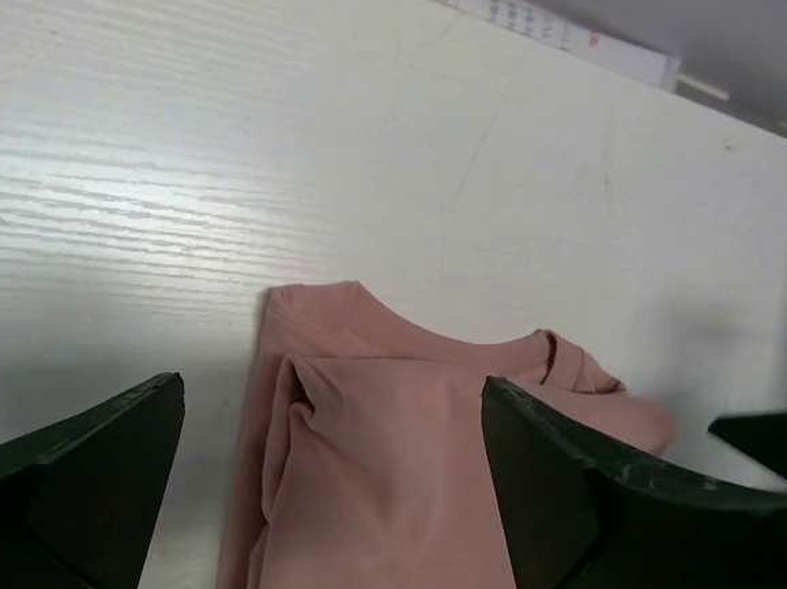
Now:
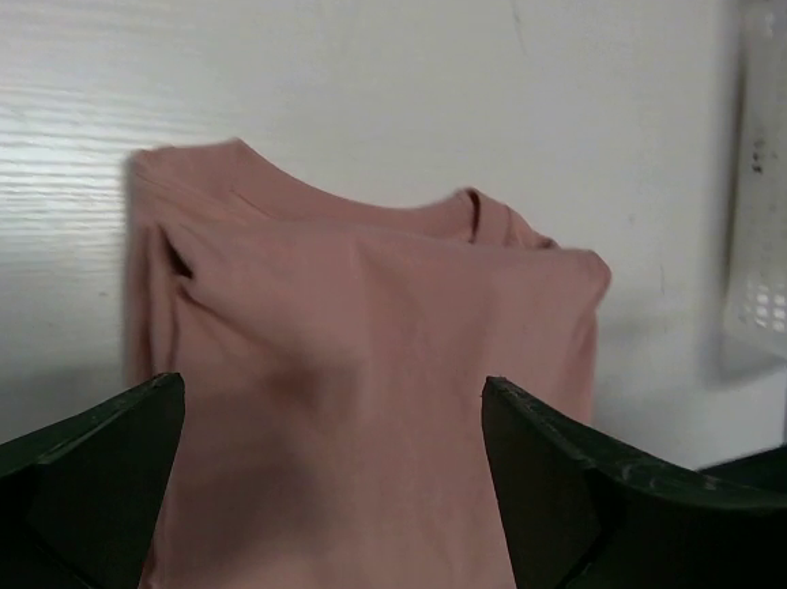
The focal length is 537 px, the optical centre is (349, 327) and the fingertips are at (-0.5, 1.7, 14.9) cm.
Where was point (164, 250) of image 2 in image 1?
[288, 380]
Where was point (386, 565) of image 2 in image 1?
out of view
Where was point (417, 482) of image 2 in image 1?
out of view
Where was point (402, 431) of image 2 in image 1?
[460, 555]
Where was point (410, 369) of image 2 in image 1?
[475, 496]
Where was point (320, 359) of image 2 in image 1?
[402, 485]
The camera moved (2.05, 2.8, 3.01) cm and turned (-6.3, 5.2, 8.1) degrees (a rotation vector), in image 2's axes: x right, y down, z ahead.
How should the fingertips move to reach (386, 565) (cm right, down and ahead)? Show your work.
Match in image 1: out of view, so can't triangulate
Depth by eye ≈ 26.3 cm
Right of the camera = (x − centre x) × depth / focal length = (386 − 349) × 26.3 / 537 = 1.8 cm
Down from the camera = (y − centre y) × depth / focal length = (565 − 327) × 26.3 / 537 = 11.7 cm
Offset = (right, down, depth) − fingertips = (1.8, 11.7, 26.3) − (-0.5, 1.7, 14.9) = (2.3, 10.0, 11.4) cm
Between the fingers? no
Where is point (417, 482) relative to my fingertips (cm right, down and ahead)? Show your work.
Match in image 1: out of view, so can't triangulate
Depth by eye ≈ 26.8 cm
Right of the camera = (x − centre x) × depth / focal length = (417 − 349) × 26.8 / 537 = 3.4 cm
Down from the camera = (y − centre y) × depth / focal length = (482 − 327) × 26.8 / 537 = 7.7 cm
Offset = (right, down, depth) − fingertips = (3.4, 7.7, 26.8) − (-0.5, 1.7, 14.9) = (3.9, 6.0, 11.9) cm
Between the fingers? no
